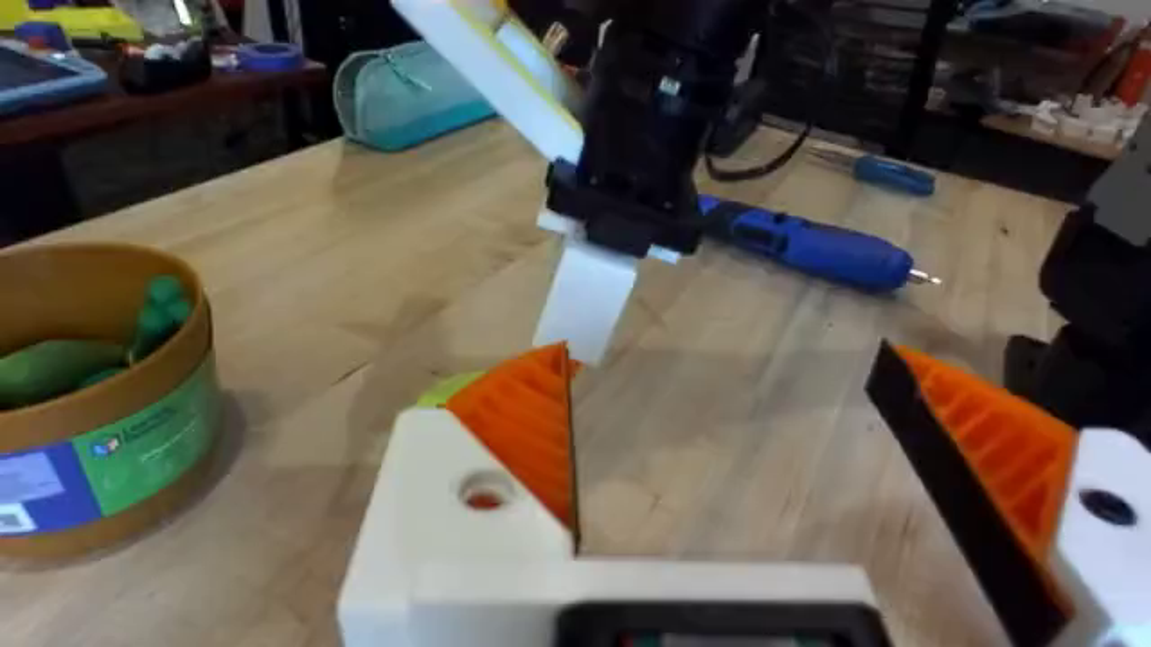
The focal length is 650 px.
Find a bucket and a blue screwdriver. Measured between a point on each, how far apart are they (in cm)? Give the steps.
Bucket: pixel (99, 405), depth ≈ 25.9 cm
Blue screwdriver: pixel (803, 243), depth ≈ 57.0 cm
Gap across the image ≈ 40.3 cm
Depth gap = 57.0 − 25.9 = 31.1 cm
Total distance = √(gap across the image² + depth gap²) = √(40.3² + 31.1²) = 50.9 cm
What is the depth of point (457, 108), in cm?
81.2
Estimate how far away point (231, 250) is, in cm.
53.4
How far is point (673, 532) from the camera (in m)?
0.34
